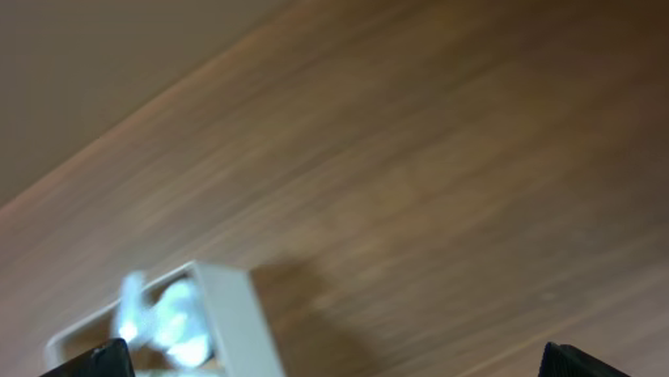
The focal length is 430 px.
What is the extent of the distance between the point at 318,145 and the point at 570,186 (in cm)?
27.6

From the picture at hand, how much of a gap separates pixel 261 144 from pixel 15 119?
317mm

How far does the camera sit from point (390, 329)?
0.428 meters

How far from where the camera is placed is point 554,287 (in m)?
0.391

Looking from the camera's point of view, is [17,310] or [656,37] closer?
[656,37]

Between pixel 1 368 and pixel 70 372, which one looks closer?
pixel 70 372

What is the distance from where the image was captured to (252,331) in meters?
0.438

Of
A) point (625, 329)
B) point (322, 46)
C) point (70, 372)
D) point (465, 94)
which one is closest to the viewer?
point (70, 372)

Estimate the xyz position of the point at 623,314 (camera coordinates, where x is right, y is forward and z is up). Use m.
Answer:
(0.261, 0.367, -0.114)

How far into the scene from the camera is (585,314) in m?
0.377

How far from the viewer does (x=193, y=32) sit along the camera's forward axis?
0.563 metres

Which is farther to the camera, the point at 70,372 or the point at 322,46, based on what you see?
the point at 322,46

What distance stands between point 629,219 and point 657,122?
102mm

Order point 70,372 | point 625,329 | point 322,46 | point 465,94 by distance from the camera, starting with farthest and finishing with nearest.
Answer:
point 322,46
point 465,94
point 625,329
point 70,372

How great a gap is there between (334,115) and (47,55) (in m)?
0.338

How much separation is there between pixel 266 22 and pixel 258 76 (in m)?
0.083

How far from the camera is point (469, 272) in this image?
1.376 ft

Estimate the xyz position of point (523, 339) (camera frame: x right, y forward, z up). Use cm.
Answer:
(17.8, 38.7, -14.2)

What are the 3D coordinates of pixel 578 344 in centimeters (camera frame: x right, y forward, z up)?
(22.2, 37.2, -14.2)

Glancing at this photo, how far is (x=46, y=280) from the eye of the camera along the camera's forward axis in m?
0.592

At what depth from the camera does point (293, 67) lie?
56.0 cm

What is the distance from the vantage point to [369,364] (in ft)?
1.392

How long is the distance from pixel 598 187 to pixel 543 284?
10.9cm
